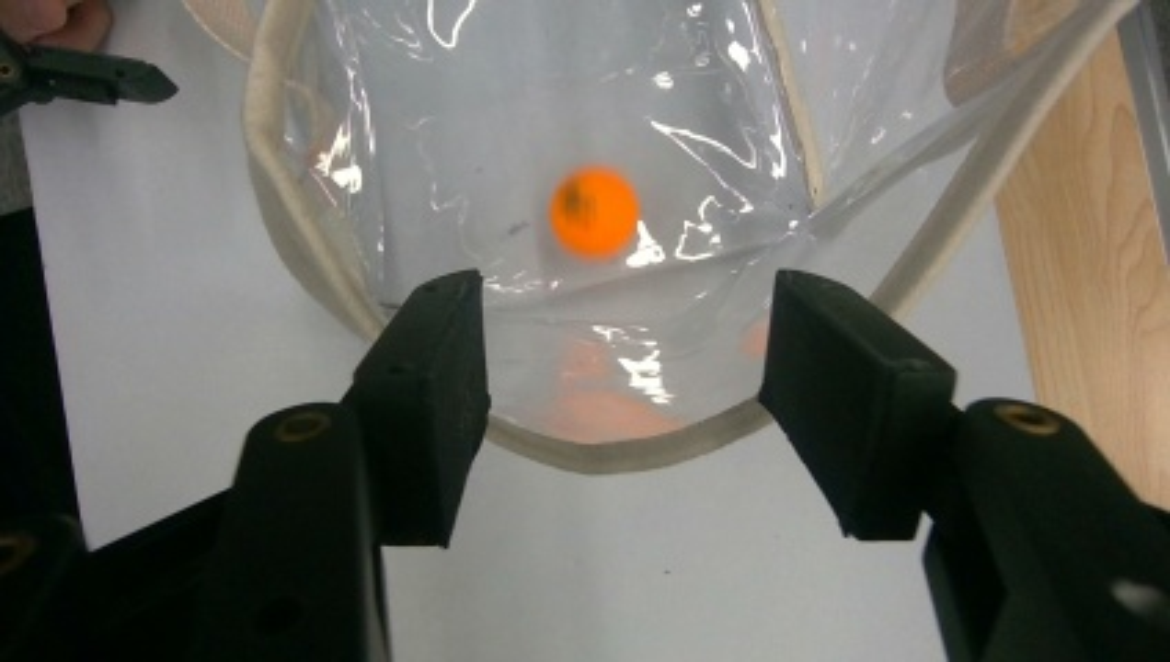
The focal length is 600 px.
**Question:** Width across the orange ball, please. Round it. Answer in a sentence.
**Answer:** The orange ball measures 0.05 metres across.

**Question:** How much distance separates the camera from the orange ball? Round it. Answer in a sentence.
**Answer:** The orange ball appears at a camera distance of 0.31 metres.

